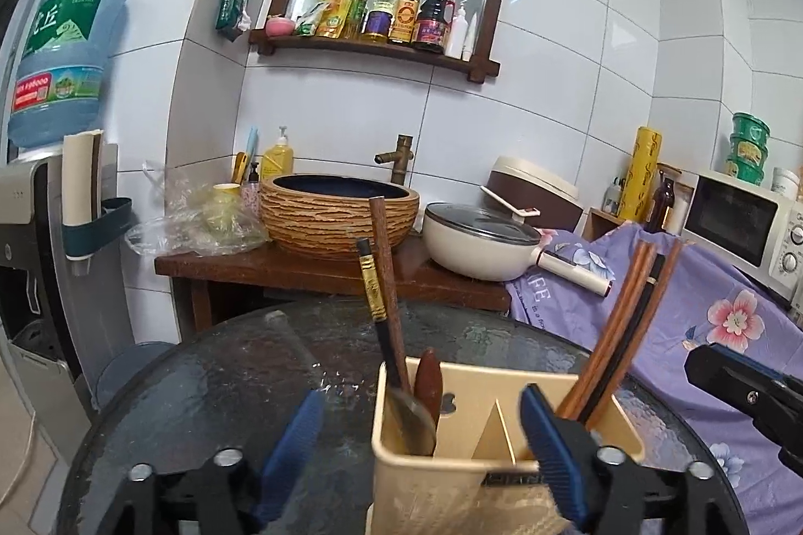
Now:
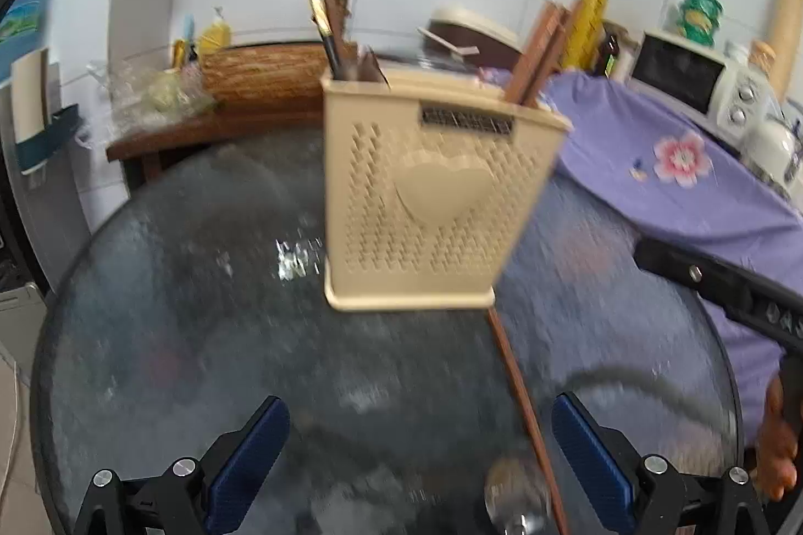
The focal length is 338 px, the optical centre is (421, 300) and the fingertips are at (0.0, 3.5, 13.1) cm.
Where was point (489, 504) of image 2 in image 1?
out of view
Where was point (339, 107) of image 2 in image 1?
[392, 474]
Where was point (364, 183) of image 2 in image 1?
[415, 516]
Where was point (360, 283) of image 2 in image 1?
out of view
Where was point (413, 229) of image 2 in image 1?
out of view
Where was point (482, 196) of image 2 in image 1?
[534, 517]
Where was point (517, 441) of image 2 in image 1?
out of view
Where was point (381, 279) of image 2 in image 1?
out of view
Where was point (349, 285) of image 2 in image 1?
out of view
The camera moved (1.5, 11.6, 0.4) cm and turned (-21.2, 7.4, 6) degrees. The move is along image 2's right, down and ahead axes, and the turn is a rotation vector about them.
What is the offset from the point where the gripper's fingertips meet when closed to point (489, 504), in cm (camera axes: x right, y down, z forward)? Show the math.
In image 1: out of view, so can't triangulate
Depth by eye ≈ 16.4 cm
Right of the camera ≈ 3.9 cm
Down from the camera ≈ 11.6 cm
Offset = (right, down, depth) − fingertips = (3.9, 11.6, 16.4) − (0.0, 3.5, 13.1) = (3.9, 8.1, 3.3) cm
Between the fingers? no
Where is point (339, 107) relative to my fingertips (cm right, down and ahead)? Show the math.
In image 1: (392, 474)
Lens distortion: too large to triangulate
Depth by eye ≈ 14.0 cm
Right of the camera ≈ -4.0 cm
Down from the camera ≈ -9.3 cm
Offset = (right, down, depth) − fingertips = (-4.0, -9.3, 14.0) − (0.0, 3.5, 13.1) = (-4.0, -12.8, 0.9) cm
Between the fingers? no
